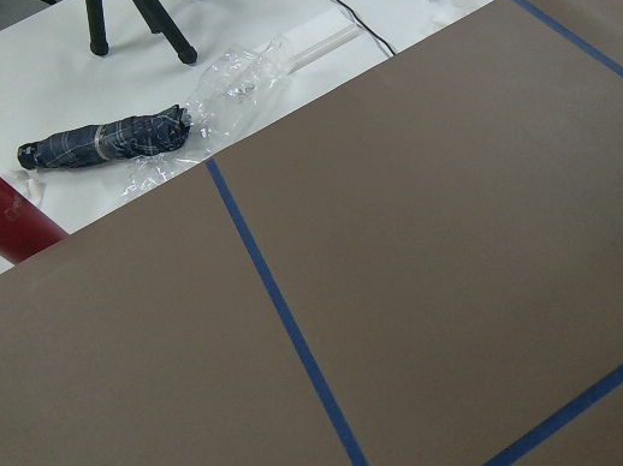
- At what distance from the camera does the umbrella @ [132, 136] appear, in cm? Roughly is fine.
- Depth: 71 cm.
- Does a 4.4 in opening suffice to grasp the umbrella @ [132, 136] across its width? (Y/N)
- Y
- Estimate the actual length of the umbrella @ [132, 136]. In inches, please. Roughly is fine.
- It's 9 in long.
